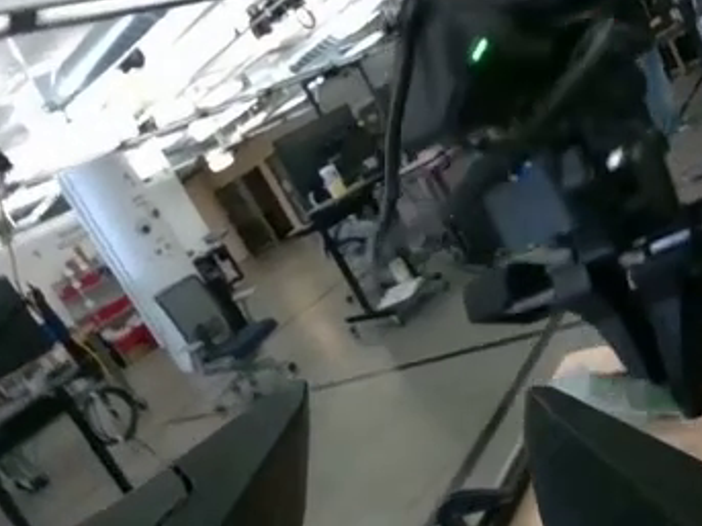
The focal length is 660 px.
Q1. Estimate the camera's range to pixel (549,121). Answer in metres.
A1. 0.32 m.

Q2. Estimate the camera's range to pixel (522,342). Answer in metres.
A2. 3.24 m.

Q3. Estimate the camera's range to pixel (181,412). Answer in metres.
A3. 4.86 m.

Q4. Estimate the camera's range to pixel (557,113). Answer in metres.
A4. 0.32 m.

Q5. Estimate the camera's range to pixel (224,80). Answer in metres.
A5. 5.22 m.

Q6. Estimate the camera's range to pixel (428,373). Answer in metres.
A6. 3.50 m.

